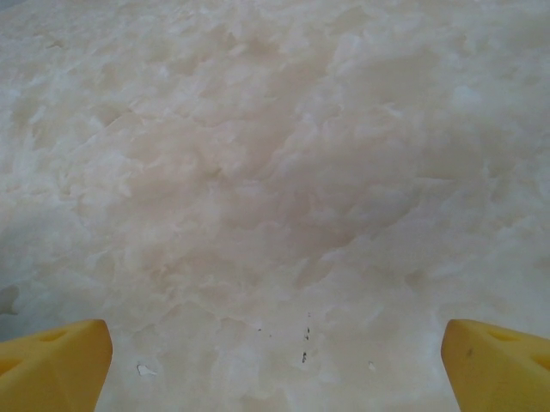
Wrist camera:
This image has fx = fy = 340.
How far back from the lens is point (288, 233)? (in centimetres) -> approx. 24.0 cm
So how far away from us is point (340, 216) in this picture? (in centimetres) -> approx. 23.4 cm
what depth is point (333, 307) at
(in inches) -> approx. 8.4 in
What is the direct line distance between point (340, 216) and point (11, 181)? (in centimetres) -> approx. 33.7 cm
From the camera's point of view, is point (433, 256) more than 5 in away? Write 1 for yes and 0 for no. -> 1
